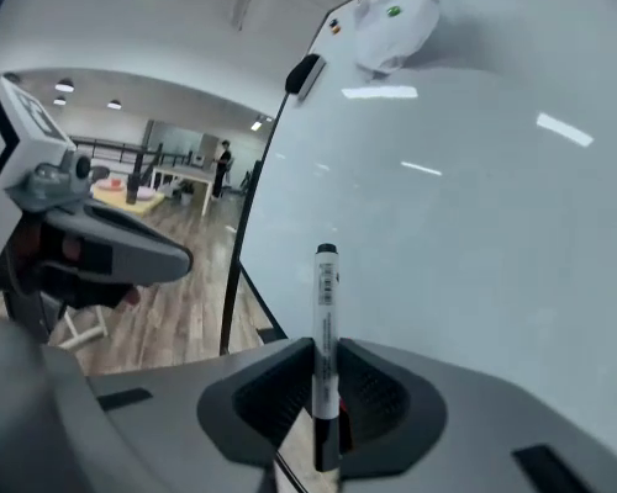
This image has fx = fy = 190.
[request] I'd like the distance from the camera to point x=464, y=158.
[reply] ~13.9 centimetres.
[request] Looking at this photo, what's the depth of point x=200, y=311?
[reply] ~129.1 centimetres.
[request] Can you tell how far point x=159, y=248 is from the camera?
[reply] ~10.9 centimetres.
